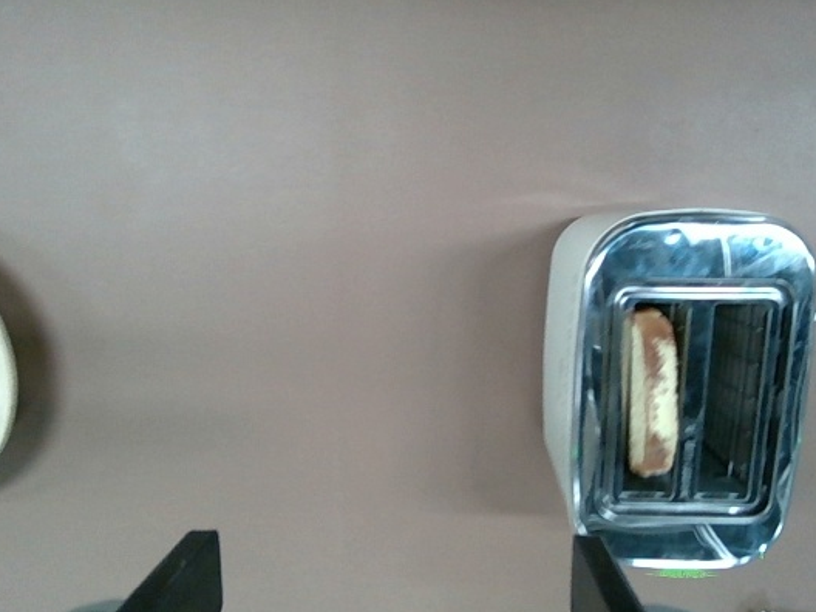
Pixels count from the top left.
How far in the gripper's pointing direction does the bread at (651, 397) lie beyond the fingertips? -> 0.227 m
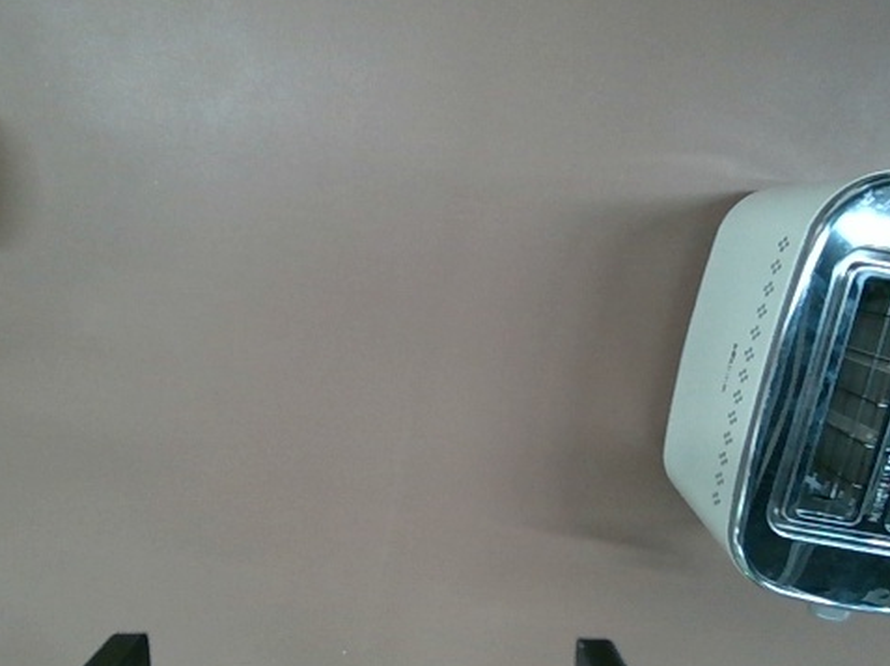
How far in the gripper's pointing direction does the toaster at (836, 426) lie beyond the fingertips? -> 0.265 m
